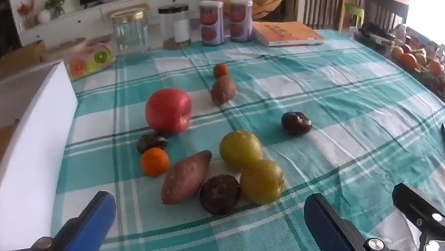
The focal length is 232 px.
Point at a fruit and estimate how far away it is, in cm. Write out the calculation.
Location: (241, 150)
Edge pixels: (221, 158), (258, 139)
Size in pixels = √((258 - 221)² + (158 - 139)²) = 42 px
True size ≈ 4.9 cm
Distance = focal length · true size / size in pixels = 232 · 4.9 / 42 = 27.1 cm
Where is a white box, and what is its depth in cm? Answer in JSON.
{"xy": [35, 120], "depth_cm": 23.8}
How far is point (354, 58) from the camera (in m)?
0.558
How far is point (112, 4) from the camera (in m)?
2.267
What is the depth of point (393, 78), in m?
0.473
